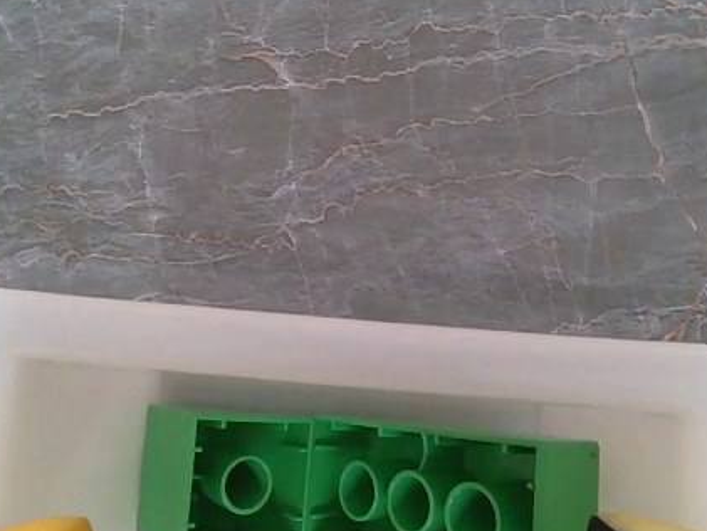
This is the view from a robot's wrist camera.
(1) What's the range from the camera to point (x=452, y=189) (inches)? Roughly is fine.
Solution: 7
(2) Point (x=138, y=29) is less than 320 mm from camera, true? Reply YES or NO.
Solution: YES
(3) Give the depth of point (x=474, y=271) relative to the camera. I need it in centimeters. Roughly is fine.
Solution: 18
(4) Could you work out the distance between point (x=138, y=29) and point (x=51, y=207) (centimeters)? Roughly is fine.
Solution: 6
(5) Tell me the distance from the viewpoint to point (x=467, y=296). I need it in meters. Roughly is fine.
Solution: 0.18
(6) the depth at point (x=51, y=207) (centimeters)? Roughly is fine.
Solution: 18
